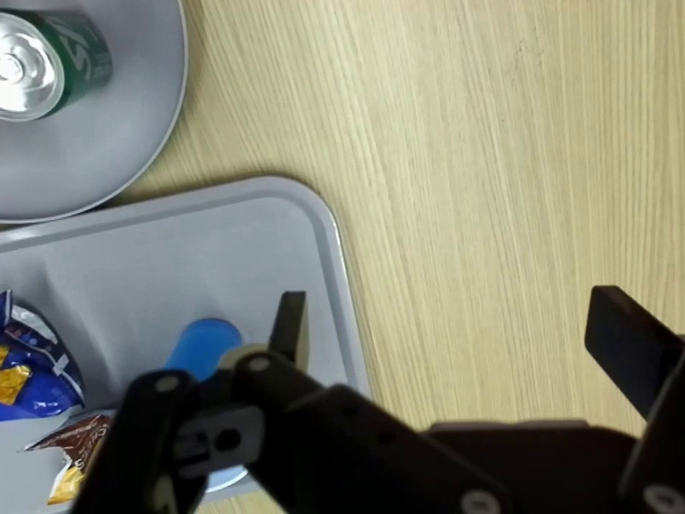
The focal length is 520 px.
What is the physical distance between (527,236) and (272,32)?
0.279 m

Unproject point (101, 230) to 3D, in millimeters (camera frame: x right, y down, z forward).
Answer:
(-190, -21, 414)

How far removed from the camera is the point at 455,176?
440 mm

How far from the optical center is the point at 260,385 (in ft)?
0.348

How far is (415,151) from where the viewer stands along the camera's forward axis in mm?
427

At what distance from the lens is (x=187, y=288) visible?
44.3 centimetres

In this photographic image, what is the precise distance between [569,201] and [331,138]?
221 mm

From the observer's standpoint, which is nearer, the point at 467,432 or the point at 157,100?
the point at 467,432

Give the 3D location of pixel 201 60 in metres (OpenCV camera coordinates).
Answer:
(-0.103, -0.144, 0.381)

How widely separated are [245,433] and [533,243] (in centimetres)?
41.9

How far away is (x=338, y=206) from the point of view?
436 mm

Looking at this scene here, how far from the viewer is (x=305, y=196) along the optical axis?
0.413 meters

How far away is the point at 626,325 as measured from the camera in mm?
136

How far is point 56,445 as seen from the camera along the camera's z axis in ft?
1.357

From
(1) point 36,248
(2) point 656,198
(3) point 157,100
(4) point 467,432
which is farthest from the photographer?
(2) point 656,198

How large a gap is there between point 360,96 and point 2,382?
346mm

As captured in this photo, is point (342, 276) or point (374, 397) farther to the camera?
point (374, 397)

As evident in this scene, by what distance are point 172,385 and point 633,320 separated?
0.369 ft

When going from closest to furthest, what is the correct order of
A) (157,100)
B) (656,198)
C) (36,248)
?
(157,100), (36,248), (656,198)

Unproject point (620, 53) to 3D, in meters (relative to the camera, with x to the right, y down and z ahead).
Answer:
(0.226, -0.166, 0.419)

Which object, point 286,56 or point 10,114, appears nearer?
point 10,114

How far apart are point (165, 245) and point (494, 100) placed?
0.292 metres

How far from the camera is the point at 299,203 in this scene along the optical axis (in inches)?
16.59
